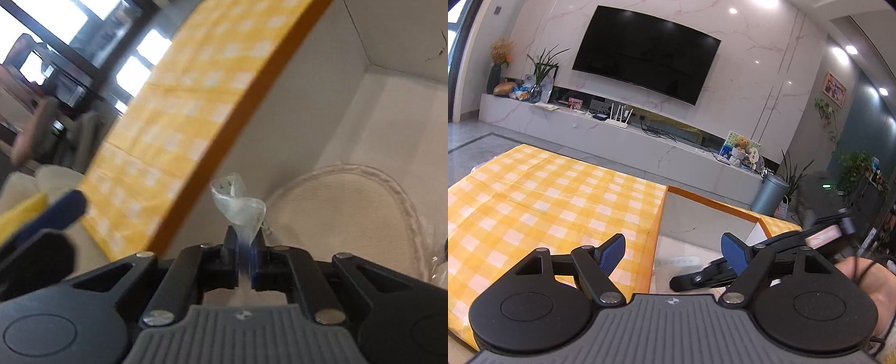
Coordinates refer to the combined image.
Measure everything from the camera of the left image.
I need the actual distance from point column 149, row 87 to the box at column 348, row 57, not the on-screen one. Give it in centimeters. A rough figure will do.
Somewhere around 41 centimeters.

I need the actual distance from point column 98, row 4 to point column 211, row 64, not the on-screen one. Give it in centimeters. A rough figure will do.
Somewhere around 258 centimeters.

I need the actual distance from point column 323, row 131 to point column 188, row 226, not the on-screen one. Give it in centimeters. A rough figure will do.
Somewhere around 14 centimeters.

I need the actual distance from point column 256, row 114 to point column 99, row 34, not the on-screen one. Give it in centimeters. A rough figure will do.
Somewhere around 285 centimeters.

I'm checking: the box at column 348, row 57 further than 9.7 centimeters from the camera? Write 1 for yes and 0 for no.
1

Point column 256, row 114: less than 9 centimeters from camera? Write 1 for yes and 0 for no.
0

